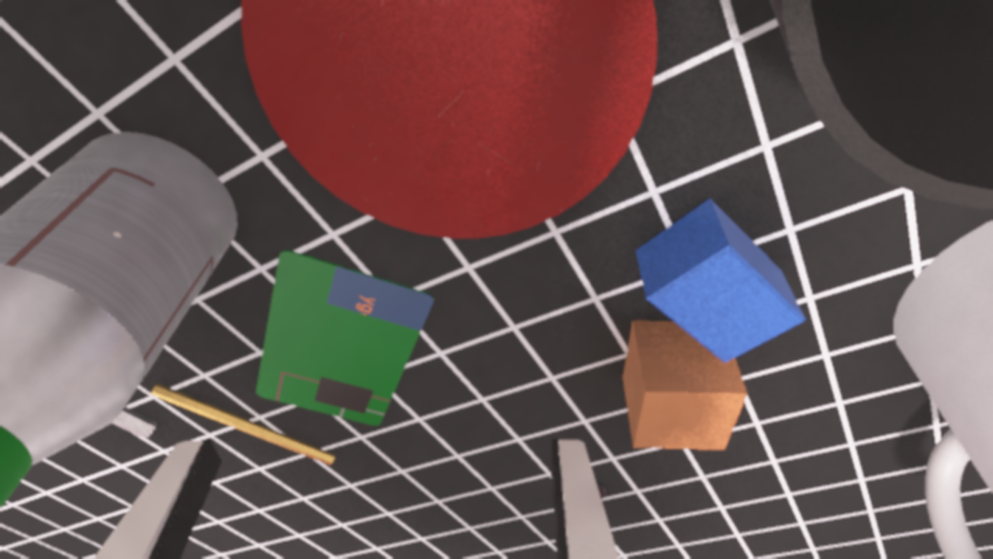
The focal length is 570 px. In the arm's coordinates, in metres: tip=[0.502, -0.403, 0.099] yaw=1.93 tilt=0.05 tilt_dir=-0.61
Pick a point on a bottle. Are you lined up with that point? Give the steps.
Bottle: pixel (98, 286)
Where the gripper would land: (431, 231)
Gap right in the image ≈ -0.066 m
Gap up in the image ≈ 0.024 m (measured parallel to the ground, though from here the point appears below the landing spot)
Image right, in the arm's axes = (cos(yaw), sin(yaw)) = (cos(1.93), sin(1.93)) = (-0.352, 0.936)
Image up, in the arm's axes = (-sin(yaw), cos(yaw)) = (-0.936, -0.352)
Move = gap right * image right + gap up * image up = -0.066 * (-0.352, 0.936) + 0.024 * (-0.936, -0.352) = (0.001, -0.070) m
New position = tip + move = (0.502, -0.403) + (0.001, -0.070) = (0.503, -0.473) m
Distance to move = sqrt(0.001^2 + (-0.070)^2) = 0.070 m
Lined up (within 0.02 m)? 0.070 >= 0.02, so no
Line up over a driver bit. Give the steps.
Driver bit: pixel (241, 423)
Where the gripper would land: (431, 231)
Gap right in the image ≈ -0.093 m
Gap up in the image ≈ -0.104 m
Image right, in the arm's axes = (cos(yaw), sin(yaw)) = (cos(1.93), sin(1.93)) = (-0.352, 0.936)
Image up, in the arm's axes = (-sin(yaw), cos(yaw)) = (-0.936, -0.352)
Move = gap right * image right + gap up * image up = -0.093 * (-0.352, 0.936) + (-0.104) * (-0.936, -0.352) = (0.130, -0.050) m
New position = tip + move = (0.502, -0.403) + (0.130, -0.050) = (0.632, -0.453) m
Distance to move = sqrt(0.130^2 + (-0.050)^2) = 0.139 m
Lined up before moving (within 0.02 m)? 0.139 >= 0.02, so no
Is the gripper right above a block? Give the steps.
Block: pixel (717, 283)
Where the gripper would land: (431, 231)
Gap right in the image ≈ 0.084 m
Gap up in the image ≈ 0.002 m
Image right, in the arm's axes = (cos(yaw), sin(yaw)) = (cos(1.93), sin(1.93)) = (-0.352, 0.936)
Image up, in the arm's axes = (-sin(yaw), cos(yaw)) = (-0.936, -0.352)
Move = gap right * image right + gap up * image up = 0.084 * (-0.352, 0.936) + 0.002 * (-0.936, -0.352) = (-0.031, 0.078) m
New position = tip + move = (0.502, -0.403) + (-0.031, 0.078) = (0.471, -0.325) m
Distance to move = sqrt((-0.031)^2 + 0.078^2) = 0.084 m
Lined up (within 0.02 m)? 0.084 >= 0.02, so no
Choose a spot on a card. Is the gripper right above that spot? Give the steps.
Card: pixel (337, 337)
Where the gripper would land: (431, 231)
Gap right in the image ≈ -0.040 m
Gap up in the image ≈ -0.050 m
Image right, in the arm's axes = (cos(yaw), sin(yaw)) = (cos(1.93), sin(1.93)) = (-0.352, 0.936)
Image up, in the arm's axes = (-sin(yaw), cos(yaw)) = (-0.936, -0.352)
Move = gap right * image right + gap up * image up = -0.040 * (-0.352, 0.936) + (-0.050) * (-0.936, -0.352) = (0.061, -0.020) m
New position = tip + move = (0.502, -0.403) + (0.061, -0.020) = (0.563, -0.423) m
Distance to move = sqrt(0.061^2 + (-0.020)^2) = 0.064 m
Lined up (within 0.02 m)? 0.064 >= 0.02, so no
